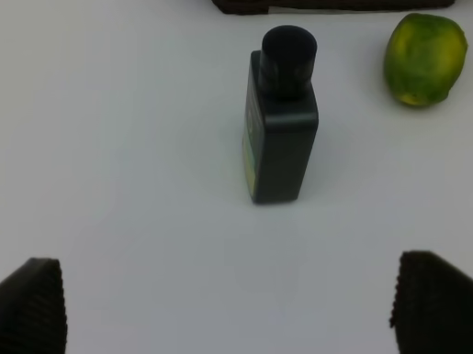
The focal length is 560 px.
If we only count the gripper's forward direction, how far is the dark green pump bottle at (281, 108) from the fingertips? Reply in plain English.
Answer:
Along the tool axis, the dark green pump bottle at (281, 108) sits beyond the tool tip by 21 centimeters.
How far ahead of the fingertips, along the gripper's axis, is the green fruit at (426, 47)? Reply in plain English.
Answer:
In the pointing direction, the distance still to close between the jaws and the green fruit at (426, 47) is 32 centimeters.
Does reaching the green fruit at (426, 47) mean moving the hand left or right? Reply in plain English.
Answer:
The lateral correction needed for the green fruit at (426, 47) is to the right.
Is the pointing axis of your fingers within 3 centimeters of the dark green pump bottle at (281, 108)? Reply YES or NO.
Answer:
NO
